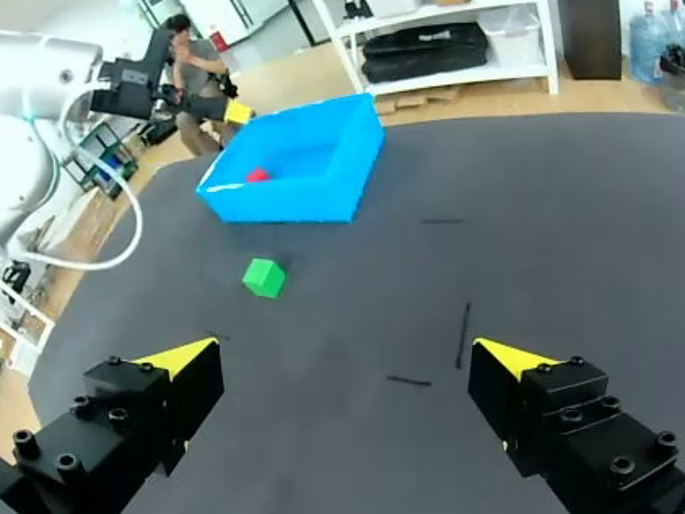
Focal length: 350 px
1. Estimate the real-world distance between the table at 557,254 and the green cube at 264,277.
28.5cm or so.
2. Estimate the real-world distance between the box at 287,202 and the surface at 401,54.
167.5cm or so.
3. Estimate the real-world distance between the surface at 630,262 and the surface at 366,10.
177.1cm or so.
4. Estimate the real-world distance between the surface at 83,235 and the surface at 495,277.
347.0cm or so.
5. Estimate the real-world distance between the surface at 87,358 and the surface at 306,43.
388.2cm or so.
